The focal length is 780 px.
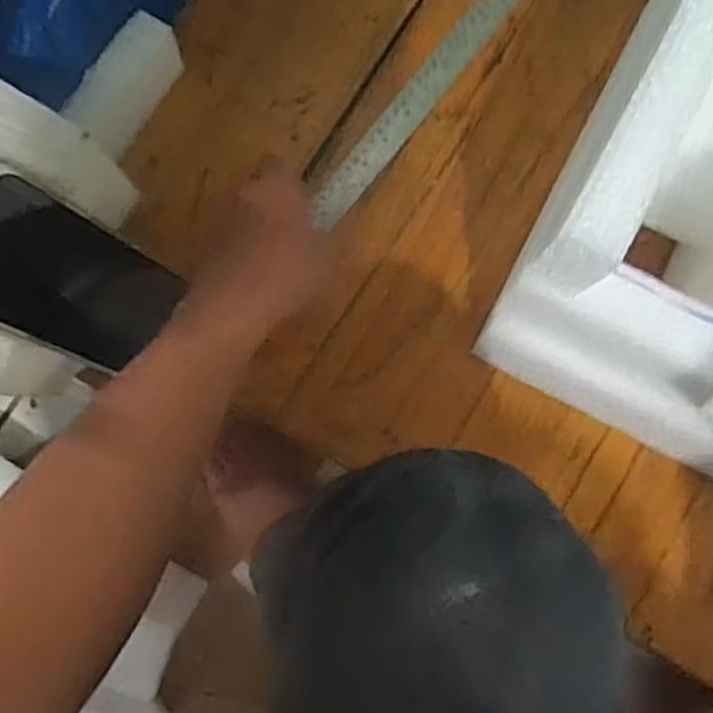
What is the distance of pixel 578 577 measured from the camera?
0.973 ft

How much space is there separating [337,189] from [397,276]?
81mm

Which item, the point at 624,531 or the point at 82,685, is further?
the point at 624,531

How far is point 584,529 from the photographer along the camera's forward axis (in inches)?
21.94

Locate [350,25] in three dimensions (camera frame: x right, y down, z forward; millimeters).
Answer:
(-5, -264, 625)

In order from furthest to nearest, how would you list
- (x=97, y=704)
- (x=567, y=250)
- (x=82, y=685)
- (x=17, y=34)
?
(x=97, y=704) > (x=17, y=34) > (x=567, y=250) > (x=82, y=685)

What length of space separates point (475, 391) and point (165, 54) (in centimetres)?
33.7

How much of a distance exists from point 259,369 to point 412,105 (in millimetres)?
238

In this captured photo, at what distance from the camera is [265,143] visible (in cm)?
60.4

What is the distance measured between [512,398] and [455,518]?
28.5 centimetres

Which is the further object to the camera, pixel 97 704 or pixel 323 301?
pixel 97 704

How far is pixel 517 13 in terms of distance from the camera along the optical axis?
62.2 centimetres

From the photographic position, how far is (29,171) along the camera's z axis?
41.8cm

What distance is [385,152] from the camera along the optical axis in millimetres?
603

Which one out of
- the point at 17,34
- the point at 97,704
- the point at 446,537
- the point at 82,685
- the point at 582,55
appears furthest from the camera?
the point at 97,704

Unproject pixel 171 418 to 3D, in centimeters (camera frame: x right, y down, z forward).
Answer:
(-8.8, 2.9, 37.0)

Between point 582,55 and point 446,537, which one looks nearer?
point 446,537

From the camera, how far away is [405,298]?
22.90 inches

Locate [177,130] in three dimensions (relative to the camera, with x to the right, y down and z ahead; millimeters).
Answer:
(-138, -174, 601)

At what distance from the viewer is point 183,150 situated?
23.64 inches

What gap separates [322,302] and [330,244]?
45 millimetres

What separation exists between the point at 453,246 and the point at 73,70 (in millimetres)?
297

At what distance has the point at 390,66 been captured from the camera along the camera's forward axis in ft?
2.026
